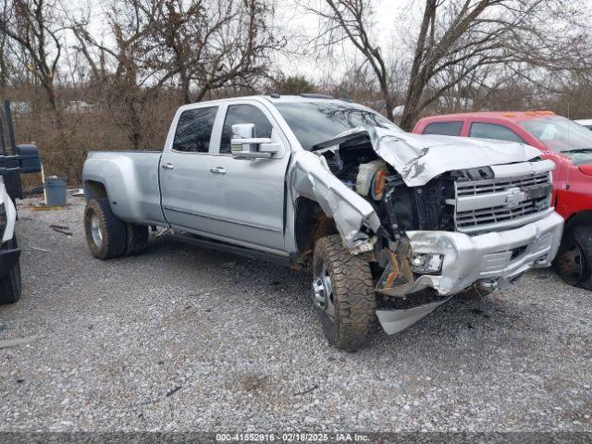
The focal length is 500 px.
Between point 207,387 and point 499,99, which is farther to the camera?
point 499,99

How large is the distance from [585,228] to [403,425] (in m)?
3.25

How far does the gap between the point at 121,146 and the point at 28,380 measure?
511 inches

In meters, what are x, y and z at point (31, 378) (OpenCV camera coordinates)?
(-1.82, 1.08, 3.42)

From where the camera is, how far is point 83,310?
4.67 metres

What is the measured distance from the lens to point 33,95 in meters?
18.4

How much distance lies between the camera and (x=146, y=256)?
6.70m

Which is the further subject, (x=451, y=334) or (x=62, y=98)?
(x=62, y=98)

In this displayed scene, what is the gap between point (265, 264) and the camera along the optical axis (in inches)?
238

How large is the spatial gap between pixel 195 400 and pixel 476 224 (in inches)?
83.7

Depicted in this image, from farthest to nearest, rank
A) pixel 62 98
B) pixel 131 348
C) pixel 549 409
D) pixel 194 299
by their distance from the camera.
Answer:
pixel 62 98 → pixel 194 299 → pixel 131 348 → pixel 549 409

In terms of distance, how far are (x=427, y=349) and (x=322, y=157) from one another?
5.34 feet

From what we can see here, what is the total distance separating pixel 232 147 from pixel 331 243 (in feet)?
4.29

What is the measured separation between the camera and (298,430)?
279 centimetres

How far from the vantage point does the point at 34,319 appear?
447cm

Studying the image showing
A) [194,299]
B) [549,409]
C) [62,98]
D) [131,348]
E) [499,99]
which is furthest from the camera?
[62,98]

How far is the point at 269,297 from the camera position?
485cm

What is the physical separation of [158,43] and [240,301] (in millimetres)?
12371

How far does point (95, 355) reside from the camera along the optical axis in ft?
12.2

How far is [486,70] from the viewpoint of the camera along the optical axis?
14000 mm

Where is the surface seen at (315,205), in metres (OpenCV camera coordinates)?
(0.16, -0.13, 3.99)

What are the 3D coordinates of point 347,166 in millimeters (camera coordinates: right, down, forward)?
(400, -429, 3873)

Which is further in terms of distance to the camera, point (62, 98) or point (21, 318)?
point (62, 98)
